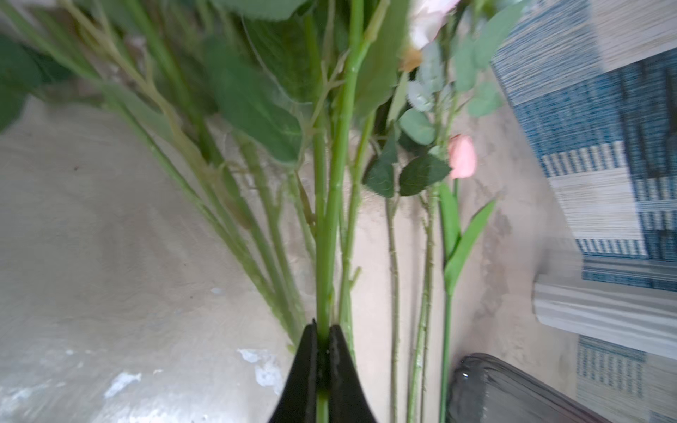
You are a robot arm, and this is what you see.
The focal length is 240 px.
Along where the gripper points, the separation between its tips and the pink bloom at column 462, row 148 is 17.6 cm.
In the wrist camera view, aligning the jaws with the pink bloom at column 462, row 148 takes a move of 13.6 cm right and 2.8 cm up.
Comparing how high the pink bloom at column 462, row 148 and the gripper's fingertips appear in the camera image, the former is higher.
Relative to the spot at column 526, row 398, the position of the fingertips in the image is higher.
